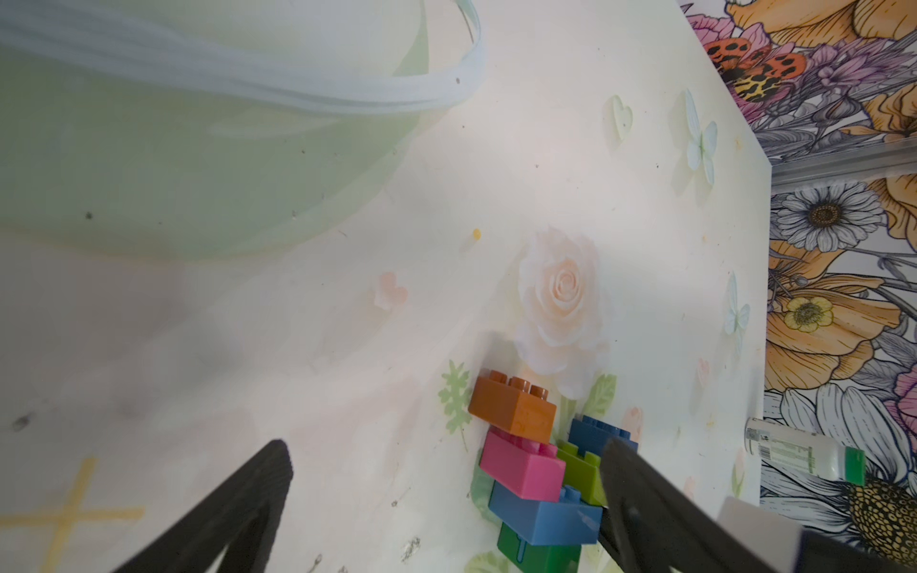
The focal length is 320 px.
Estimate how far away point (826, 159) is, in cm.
57.5
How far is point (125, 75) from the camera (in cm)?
10.1
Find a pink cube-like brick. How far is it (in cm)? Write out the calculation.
Position in the image: (520, 462)
Opposite edges: (482, 454), (562, 480)
Apparent size = √((562 − 482)² + (480 − 454)²) = 84 px
Physical size ≈ 4.4 cm
Depth = focal length × physical size / apparent size = 320 × 4.4 / 84 = 16.8 cm
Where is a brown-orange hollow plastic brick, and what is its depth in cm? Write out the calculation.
Position in the image: (511, 404)
Opposite edges: (472, 392), (553, 418)
Apparent size = √((553 − 472)² + (418 − 392)²) = 85 px
Physical size ≈ 4.3 cm
Depth = focal length × physical size / apparent size = 320 × 4.3 / 85 = 16.2 cm
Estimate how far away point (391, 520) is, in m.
0.149
